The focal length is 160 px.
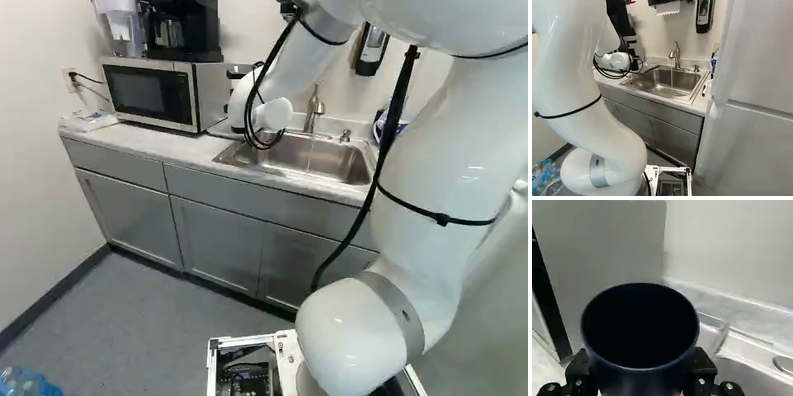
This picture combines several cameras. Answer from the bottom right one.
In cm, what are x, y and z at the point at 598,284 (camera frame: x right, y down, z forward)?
(-13.9, -2.8, 33.9)

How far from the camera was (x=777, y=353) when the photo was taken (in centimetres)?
42.9

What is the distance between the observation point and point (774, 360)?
40.4 cm

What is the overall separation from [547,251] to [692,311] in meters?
0.243

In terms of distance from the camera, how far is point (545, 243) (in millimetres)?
231

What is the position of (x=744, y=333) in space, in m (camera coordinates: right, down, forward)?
(0.229, 0.103, 0.488)

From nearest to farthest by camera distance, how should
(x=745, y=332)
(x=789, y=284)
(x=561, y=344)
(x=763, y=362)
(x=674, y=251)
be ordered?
1. (x=561, y=344)
2. (x=763, y=362)
3. (x=789, y=284)
4. (x=745, y=332)
5. (x=674, y=251)

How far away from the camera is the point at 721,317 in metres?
0.522

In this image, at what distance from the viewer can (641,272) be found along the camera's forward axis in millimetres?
462

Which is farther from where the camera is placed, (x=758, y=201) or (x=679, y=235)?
(x=679, y=235)

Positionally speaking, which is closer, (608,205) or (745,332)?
(608,205)

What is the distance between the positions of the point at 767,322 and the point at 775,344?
6.2 centimetres

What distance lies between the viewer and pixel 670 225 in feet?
1.789

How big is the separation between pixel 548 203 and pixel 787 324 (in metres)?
0.562

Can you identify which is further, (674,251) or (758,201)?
(674,251)

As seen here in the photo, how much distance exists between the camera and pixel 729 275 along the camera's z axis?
0.505 meters

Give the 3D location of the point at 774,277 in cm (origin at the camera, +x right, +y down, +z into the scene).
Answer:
(27.6, -4.9, 45.2)

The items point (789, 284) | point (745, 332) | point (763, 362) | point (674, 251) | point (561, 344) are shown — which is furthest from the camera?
point (674, 251)

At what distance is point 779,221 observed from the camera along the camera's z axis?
412mm

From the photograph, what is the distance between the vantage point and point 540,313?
0.247 meters

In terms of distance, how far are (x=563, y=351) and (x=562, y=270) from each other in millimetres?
165

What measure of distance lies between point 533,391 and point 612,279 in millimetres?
286

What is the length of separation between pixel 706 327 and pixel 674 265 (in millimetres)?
235
